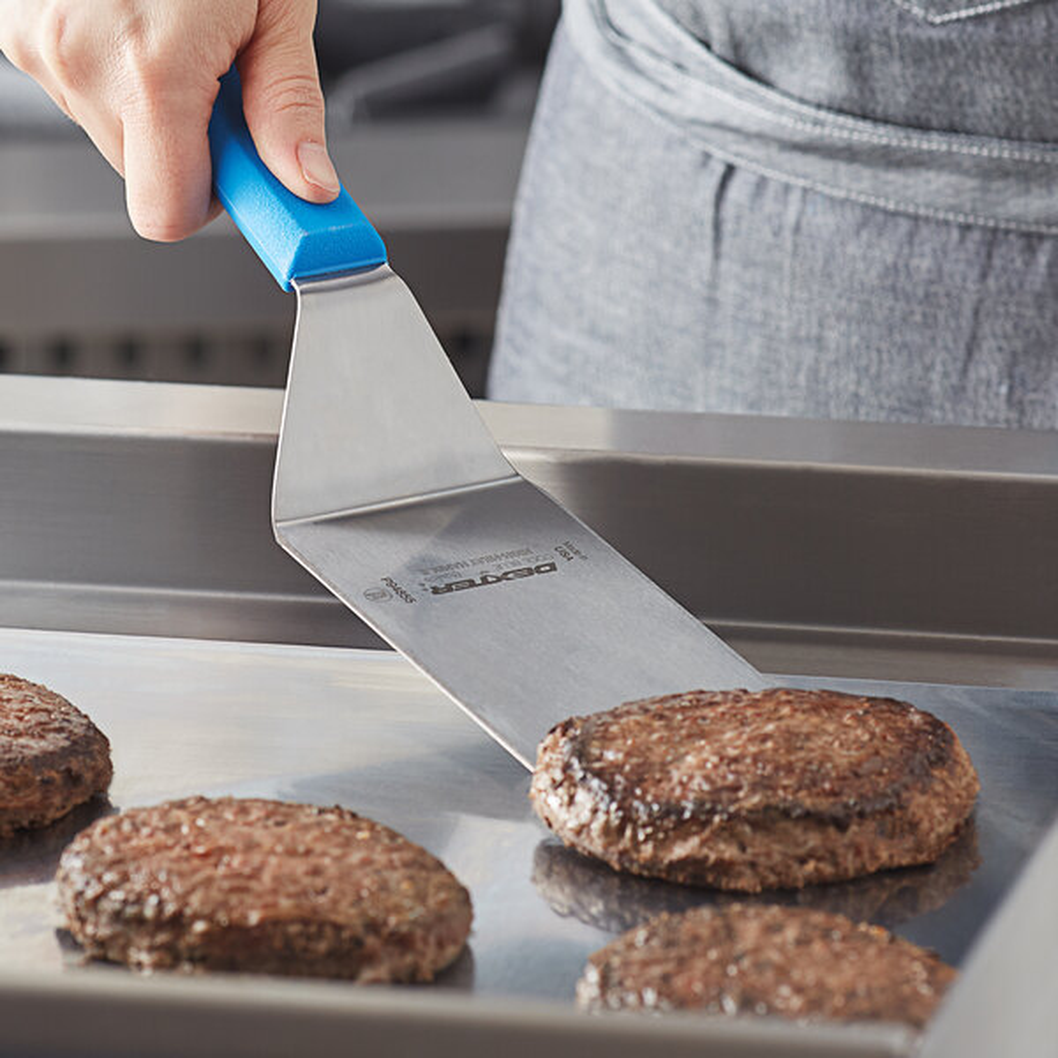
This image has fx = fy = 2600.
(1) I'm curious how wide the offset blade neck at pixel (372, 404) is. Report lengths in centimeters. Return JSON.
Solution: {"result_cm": 7.2}
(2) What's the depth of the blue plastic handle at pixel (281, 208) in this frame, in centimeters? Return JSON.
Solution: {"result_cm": 79.8}
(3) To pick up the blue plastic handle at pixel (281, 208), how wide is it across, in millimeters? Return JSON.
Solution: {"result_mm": 34}
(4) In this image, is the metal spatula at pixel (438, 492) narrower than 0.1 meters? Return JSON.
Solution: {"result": true}
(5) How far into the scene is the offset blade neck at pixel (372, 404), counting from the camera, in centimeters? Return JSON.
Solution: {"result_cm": 80.4}
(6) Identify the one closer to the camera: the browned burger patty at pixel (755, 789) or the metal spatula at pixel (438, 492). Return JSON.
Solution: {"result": "browned burger patty"}
